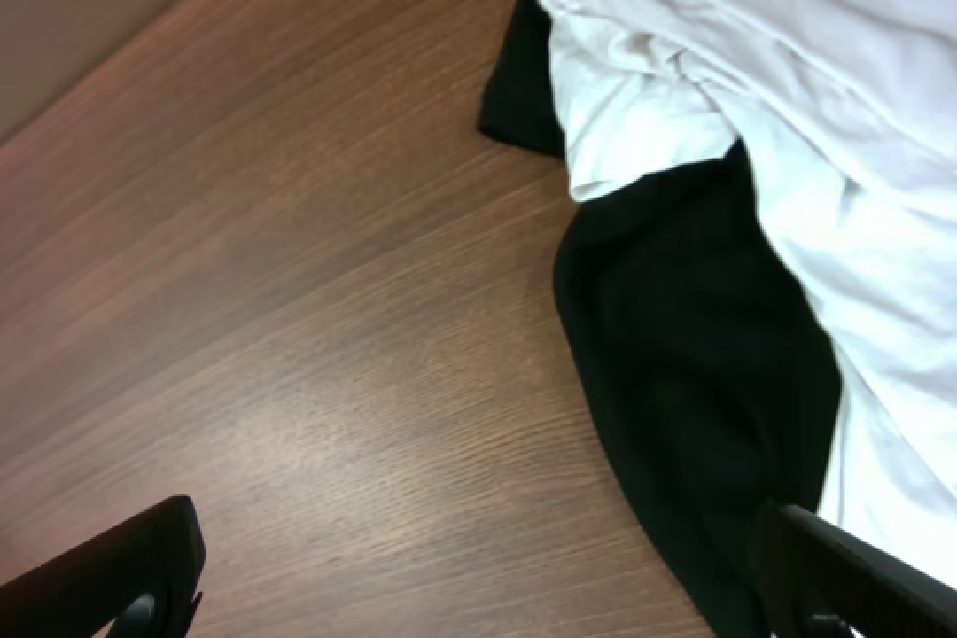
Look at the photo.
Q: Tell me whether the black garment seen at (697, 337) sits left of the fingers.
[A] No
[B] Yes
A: A
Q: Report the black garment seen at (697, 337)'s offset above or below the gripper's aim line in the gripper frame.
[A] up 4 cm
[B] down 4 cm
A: B
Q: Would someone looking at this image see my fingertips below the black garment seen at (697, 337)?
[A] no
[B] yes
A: B
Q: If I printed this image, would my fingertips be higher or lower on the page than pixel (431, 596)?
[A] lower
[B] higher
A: B
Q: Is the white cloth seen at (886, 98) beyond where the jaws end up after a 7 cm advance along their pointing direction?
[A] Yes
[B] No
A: A
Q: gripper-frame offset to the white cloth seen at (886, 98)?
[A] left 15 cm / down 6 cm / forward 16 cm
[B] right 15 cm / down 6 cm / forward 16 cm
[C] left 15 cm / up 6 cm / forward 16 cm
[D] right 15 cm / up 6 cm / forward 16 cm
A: D
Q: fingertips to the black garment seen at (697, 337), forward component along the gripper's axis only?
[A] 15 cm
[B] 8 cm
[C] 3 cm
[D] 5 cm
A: A
